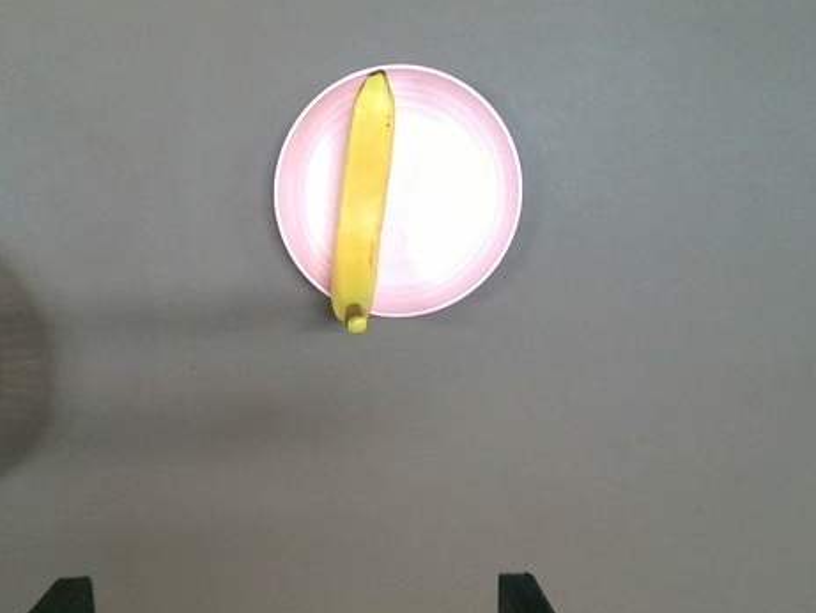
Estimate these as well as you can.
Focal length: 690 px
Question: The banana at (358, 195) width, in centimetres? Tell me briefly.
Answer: Width-wise, the banana at (358, 195) comes in at 3.4 cm.

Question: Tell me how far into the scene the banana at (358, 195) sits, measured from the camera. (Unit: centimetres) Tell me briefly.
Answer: The estimated depth of the banana at (358, 195) from the camera is 52.9 cm.

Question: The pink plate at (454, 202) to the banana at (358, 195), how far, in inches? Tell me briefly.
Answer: The pink plate at (454, 202) and the banana at (358, 195) are 3.3 in apart.

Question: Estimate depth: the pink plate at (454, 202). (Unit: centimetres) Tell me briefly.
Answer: The pink plate at (454, 202) has a depth from the camera of 56.0 cm.

